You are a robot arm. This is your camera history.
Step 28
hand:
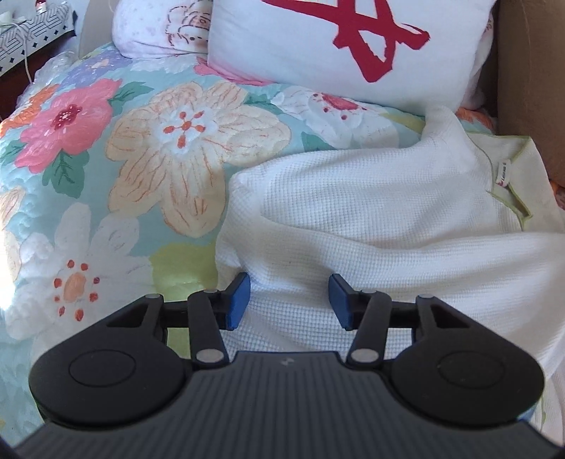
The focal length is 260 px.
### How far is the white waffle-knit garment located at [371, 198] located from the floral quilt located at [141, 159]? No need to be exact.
19cm

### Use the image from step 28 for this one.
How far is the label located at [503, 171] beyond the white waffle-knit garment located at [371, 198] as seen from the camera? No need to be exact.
4cm

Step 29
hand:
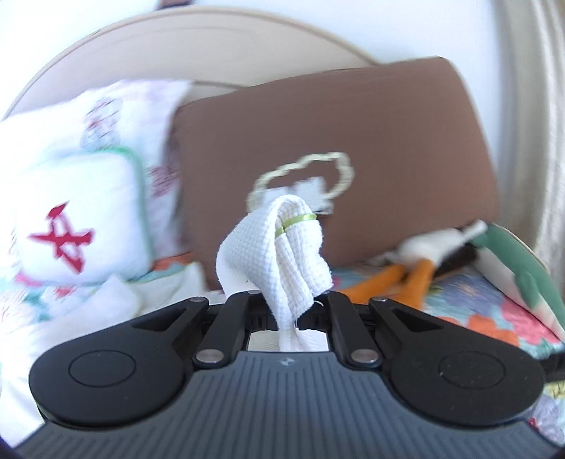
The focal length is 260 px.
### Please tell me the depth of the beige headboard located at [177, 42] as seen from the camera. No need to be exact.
43cm

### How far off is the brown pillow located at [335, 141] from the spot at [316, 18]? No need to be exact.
34cm

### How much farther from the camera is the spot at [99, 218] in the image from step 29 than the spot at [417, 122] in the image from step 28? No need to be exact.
11cm

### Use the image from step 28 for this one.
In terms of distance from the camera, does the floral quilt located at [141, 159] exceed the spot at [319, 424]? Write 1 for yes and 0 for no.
1

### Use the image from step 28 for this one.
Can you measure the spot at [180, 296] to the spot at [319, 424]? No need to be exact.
13cm

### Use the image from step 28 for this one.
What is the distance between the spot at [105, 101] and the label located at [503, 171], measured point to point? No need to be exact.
46cm

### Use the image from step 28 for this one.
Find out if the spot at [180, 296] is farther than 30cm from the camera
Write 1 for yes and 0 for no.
0

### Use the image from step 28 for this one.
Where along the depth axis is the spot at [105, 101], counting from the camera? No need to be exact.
23cm

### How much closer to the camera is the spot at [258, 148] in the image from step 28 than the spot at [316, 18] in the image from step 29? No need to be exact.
27cm

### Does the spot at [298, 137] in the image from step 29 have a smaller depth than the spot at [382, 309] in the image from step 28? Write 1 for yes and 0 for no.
0

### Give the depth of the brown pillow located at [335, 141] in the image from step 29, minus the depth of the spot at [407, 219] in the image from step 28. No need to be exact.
21cm

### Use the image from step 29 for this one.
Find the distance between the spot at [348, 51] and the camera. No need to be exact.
49cm

